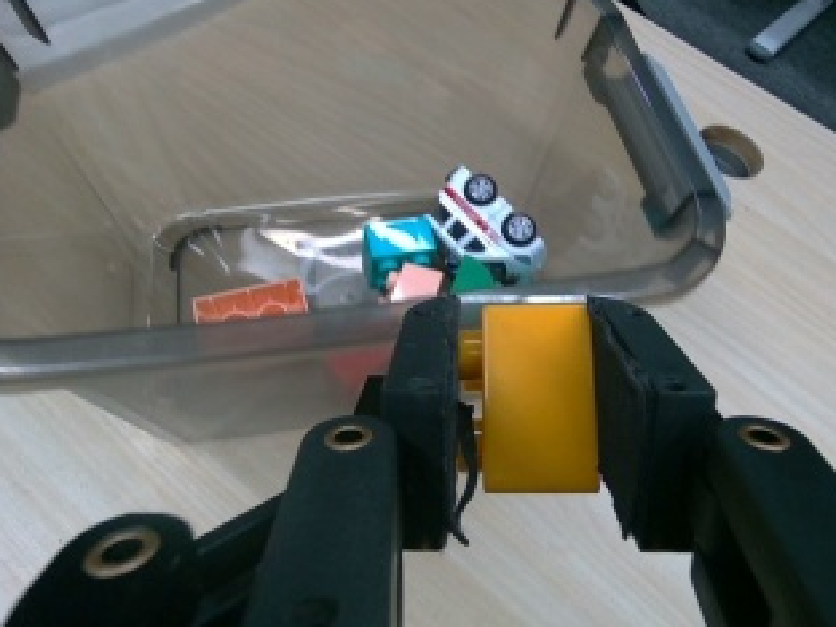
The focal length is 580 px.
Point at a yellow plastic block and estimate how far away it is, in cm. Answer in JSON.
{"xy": [537, 392], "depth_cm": 9.4}
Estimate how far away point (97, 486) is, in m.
0.240
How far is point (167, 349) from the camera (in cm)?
14.1
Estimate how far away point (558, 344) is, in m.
0.096
